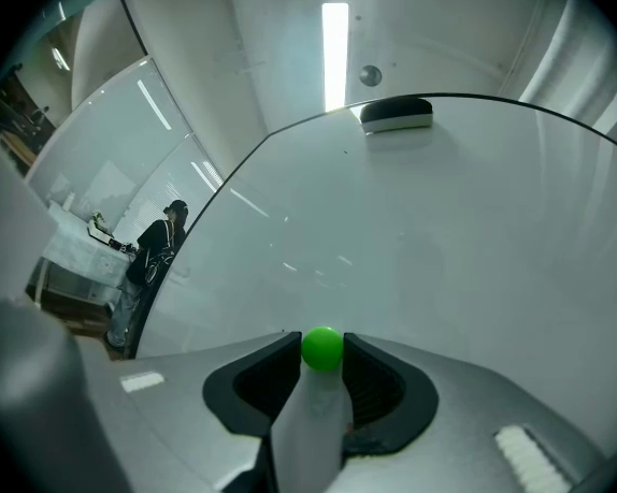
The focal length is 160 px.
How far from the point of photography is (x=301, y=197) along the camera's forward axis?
0.21 m

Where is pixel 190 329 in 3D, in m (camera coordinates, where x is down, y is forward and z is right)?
(0.117, 0.194, -0.173)

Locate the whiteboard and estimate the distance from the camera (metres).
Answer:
[461, 250], 0.088 metres

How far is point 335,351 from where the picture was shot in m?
0.10

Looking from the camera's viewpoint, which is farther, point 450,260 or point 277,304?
point 277,304

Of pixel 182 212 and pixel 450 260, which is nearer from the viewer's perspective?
pixel 450 260

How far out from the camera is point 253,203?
27.9cm

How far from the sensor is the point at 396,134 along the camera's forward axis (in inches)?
7.64

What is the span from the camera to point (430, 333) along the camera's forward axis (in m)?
0.08

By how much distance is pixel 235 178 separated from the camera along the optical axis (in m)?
0.43

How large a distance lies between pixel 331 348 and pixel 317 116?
56.3 centimetres

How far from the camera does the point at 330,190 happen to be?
192 mm

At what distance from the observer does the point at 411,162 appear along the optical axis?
0.505 ft

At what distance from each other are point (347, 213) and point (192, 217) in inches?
103.56

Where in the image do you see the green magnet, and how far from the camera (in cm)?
(321,347), 9.7 cm

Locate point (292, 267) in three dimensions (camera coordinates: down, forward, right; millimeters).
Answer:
(21, 157, -15)

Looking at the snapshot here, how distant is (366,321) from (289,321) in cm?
6.4

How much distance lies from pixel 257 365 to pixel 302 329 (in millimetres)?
64
